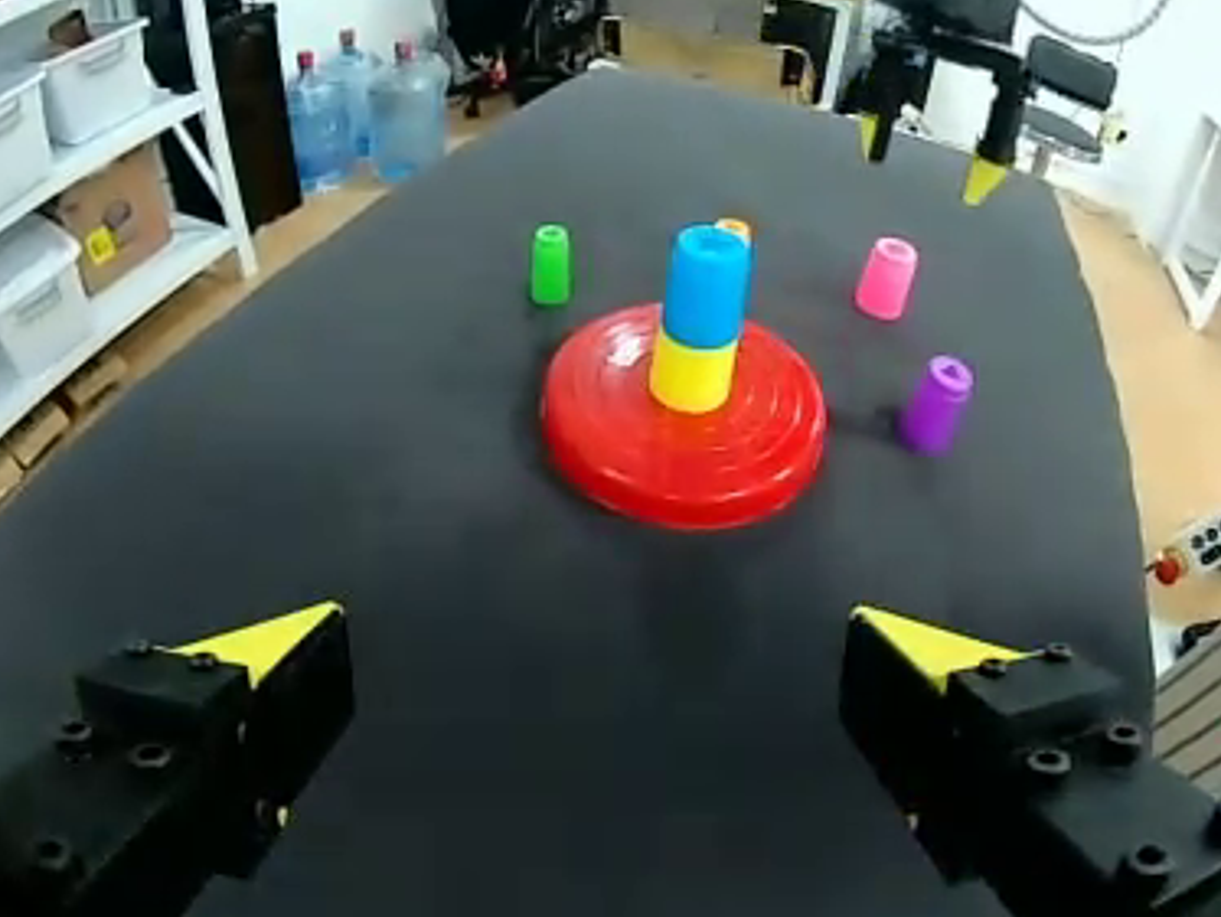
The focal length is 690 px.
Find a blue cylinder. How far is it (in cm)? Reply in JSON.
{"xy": [710, 262], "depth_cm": 33.2}
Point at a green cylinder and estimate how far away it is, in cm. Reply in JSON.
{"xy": [550, 239], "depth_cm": 47.5}
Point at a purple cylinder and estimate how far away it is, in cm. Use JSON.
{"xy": [935, 409], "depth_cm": 38.5}
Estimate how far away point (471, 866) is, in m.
0.215
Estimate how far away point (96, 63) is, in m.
1.117
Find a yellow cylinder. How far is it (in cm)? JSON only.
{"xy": [687, 376], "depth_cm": 37.7}
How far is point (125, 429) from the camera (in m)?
0.378
